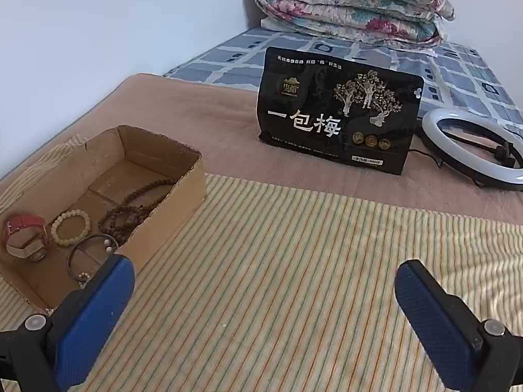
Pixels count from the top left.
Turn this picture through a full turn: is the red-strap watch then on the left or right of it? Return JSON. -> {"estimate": "left"}
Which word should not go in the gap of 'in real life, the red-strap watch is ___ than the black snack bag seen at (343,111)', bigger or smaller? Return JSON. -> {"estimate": "bigger"}
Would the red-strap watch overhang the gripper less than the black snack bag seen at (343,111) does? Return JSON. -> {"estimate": "yes"}
